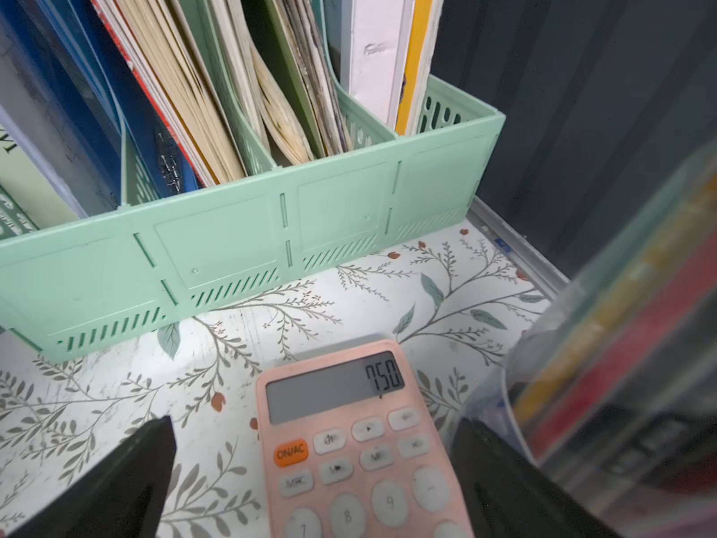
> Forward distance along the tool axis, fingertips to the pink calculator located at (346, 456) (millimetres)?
35 mm more.
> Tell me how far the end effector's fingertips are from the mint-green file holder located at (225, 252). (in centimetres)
13.4 cm.
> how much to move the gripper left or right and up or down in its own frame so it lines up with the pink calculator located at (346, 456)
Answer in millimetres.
It's 14 mm to the right and 64 mm down.
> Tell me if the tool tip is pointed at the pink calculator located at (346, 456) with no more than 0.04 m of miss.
No
